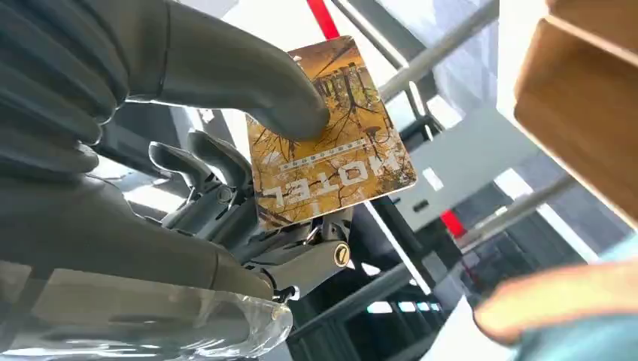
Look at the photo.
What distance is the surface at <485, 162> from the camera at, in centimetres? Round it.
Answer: 93 cm
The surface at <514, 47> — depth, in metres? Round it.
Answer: 0.35 m
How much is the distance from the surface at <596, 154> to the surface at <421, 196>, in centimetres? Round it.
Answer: 84 cm
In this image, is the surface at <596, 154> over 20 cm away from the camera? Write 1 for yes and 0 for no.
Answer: 0
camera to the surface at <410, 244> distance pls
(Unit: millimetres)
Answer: 914 mm
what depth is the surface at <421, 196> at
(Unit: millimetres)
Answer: 939 mm
